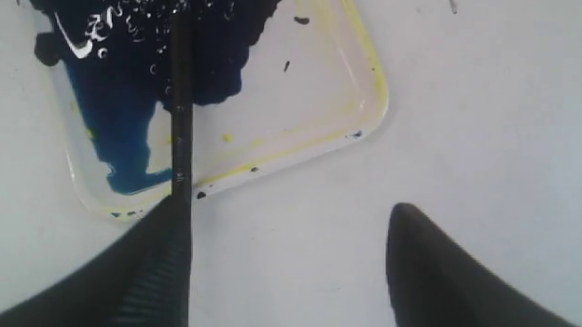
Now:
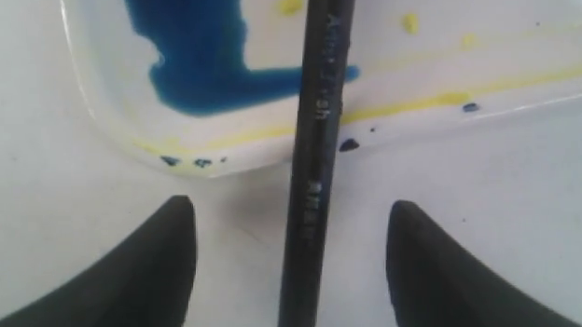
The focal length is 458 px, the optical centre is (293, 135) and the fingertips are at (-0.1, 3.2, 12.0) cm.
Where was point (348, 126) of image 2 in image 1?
[200, 186]
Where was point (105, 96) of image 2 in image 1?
[86, 191]
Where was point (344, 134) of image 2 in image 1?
[197, 190]
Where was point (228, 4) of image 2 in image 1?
[141, 141]
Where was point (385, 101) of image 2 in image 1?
[217, 172]
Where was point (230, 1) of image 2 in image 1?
[142, 140]
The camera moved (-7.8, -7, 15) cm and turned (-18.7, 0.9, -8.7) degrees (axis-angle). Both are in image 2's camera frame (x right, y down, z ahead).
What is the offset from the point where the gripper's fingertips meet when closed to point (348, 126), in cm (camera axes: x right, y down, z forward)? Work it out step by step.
Same point in image 1: (200, 186)
Lens distortion: small
With the camera's turn undone = (200, 186) rotated by (18.7, -0.9, 8.7) degrees = (195, 19)
Parallax in x = 195 - 348 = -153 px
Pixels from centre = 195 - 293 = -98 px
Depth = (focal length * move right - pixels from centre * move ahead) / parallax = (458 * (-7.8) - (-98) * 15) / (-153) = (-3572.4 - (-1470)) / (-153) = -2102.4 / (-153) = 13.7 cm
Right of the camera = (x - centre x) * depth / focal length = (348 - 293) * 13.7 / 458 = 1.6 cm
Down from the camera = (y - centre y) * depth / focal length = (126 - 135) * 13.7 / 458 = -0.3 cm
Offset = (right, down, depth) - fingertips = (1.6, -0.3, 13.7) - (-0.1, 3.2, 12.0) = (1.7, -3.5, 1.7) cm
Would closing now pinch that exact spot? no
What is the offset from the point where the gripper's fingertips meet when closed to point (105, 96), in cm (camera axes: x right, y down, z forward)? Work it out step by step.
Same point in image 1: (86, 191)
Lens distortion: small
With the camera's turn undone = (86, 191) rotated by (18.7, -0.9, 8.7) degrees = (77, 6)
Parallax in y = 6 - 96 = -90 px
Pixels from centre = 6 - 135 = -129 px
Depth = (focal length * move down - pixels from centre * move ahead) / parallax = (458 * (-7) - (-129) * 15) / (-90) = (-3206 - (-1935)) / (-90) = -1271 / (-90) = 14.1 cm
Right of the camera = (x - centre x) * depth / focal length = (105 - 293) * 14.1 / 458 = -5.8 cm
Down from the camera = (y - centre y) * depth / focal length = (96 - 135) * 14.1 / 458 = -1.2 cm
Offset = (right, down, depth) - fingertips = (-5.8, -1.2, 14.1) - (-0.1, 3.2, 12.0) = (-5.7, -4.4, 2.1) cm
Would closing now pinch that exact spot? no
